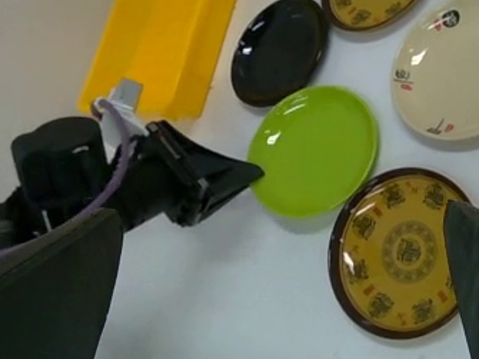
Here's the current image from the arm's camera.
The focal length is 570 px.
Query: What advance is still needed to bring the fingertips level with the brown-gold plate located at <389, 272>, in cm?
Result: 15.6 cm
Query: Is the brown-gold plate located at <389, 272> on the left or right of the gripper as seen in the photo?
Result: Right
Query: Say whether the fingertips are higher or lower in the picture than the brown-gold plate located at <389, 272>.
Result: Higher
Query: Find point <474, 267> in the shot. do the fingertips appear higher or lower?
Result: Higher
